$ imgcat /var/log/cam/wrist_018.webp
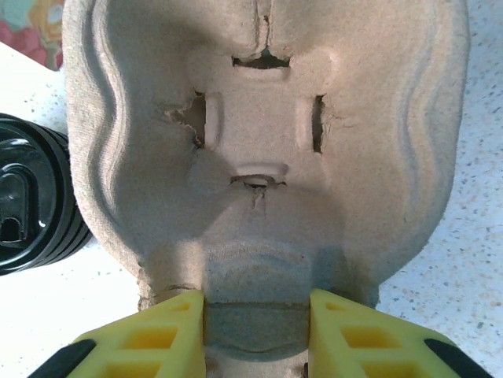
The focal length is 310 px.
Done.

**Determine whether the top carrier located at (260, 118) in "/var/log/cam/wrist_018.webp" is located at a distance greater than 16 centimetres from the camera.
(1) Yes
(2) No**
2

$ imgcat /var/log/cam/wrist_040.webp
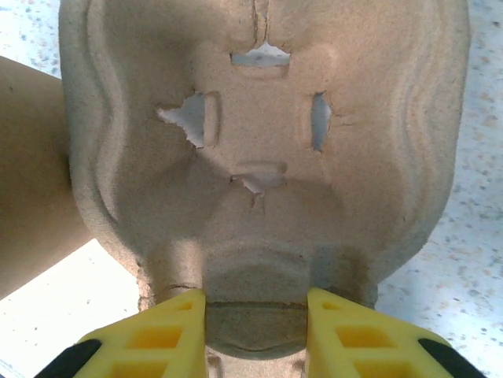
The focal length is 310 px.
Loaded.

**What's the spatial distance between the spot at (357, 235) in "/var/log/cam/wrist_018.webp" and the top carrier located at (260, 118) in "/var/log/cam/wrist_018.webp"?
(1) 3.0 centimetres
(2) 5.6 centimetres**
2

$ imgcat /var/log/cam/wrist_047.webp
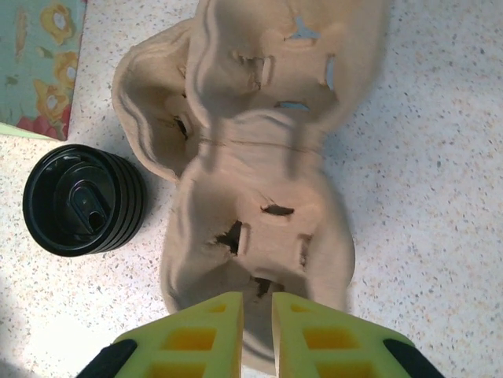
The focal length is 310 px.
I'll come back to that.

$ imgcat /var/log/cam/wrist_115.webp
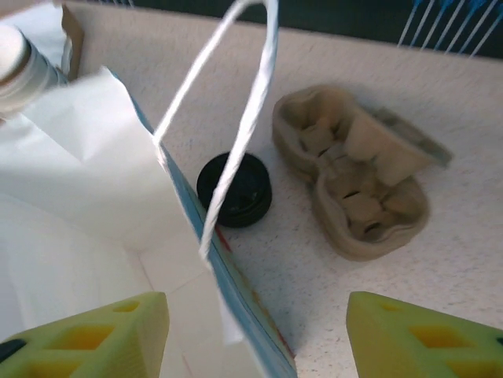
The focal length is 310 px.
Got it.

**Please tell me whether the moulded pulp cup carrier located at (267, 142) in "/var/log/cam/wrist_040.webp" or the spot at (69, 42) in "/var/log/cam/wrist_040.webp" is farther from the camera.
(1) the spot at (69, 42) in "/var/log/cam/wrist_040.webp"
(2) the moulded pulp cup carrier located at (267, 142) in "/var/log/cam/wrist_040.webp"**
2

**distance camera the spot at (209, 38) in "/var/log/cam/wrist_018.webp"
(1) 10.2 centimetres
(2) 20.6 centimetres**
1

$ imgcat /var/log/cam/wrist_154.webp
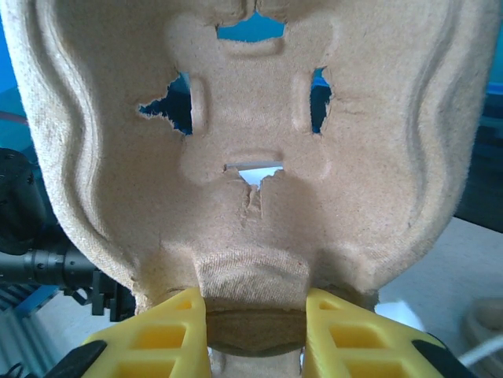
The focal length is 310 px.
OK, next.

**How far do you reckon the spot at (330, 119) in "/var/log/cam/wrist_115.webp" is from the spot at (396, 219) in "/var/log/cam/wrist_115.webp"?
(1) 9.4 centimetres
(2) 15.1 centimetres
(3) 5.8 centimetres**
2

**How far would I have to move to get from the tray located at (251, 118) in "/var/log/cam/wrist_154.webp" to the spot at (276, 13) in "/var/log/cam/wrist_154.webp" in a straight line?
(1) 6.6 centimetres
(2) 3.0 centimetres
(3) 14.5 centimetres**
2

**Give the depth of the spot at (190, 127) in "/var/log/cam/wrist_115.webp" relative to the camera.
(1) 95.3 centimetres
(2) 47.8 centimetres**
2

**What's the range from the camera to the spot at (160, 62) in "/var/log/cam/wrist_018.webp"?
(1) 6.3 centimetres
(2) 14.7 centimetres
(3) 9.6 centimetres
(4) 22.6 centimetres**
3

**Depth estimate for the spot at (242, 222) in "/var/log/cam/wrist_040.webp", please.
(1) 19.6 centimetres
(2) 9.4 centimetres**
2

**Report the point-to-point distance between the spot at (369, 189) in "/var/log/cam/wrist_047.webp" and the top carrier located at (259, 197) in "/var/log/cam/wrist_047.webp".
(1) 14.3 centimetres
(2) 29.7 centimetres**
1

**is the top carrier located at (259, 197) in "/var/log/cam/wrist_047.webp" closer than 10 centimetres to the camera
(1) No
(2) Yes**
1

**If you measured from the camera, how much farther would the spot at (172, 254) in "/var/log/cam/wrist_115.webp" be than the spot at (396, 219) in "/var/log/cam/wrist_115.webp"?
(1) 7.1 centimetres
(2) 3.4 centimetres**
1

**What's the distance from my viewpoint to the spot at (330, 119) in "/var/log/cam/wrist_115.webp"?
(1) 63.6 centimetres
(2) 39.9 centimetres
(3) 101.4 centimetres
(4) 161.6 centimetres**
2

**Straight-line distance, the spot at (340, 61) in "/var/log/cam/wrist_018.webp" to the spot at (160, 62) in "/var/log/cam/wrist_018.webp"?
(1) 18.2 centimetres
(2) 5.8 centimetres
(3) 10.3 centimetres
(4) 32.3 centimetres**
2

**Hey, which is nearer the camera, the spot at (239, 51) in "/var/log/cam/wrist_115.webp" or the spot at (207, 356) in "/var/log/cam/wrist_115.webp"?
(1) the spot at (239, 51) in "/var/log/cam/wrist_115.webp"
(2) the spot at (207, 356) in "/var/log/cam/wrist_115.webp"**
2

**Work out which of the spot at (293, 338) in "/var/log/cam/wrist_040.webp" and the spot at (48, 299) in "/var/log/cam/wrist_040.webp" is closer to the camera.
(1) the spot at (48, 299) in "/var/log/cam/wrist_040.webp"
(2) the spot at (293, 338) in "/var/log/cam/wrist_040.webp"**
2

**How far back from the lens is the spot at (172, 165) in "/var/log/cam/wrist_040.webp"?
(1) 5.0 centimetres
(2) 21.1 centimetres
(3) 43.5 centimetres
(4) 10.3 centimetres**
4

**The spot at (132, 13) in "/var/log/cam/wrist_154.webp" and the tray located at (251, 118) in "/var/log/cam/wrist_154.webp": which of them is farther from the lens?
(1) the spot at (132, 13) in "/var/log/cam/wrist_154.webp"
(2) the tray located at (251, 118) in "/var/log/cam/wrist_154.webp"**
2

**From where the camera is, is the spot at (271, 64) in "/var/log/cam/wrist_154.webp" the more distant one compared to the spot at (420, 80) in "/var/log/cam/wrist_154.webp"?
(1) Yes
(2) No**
1

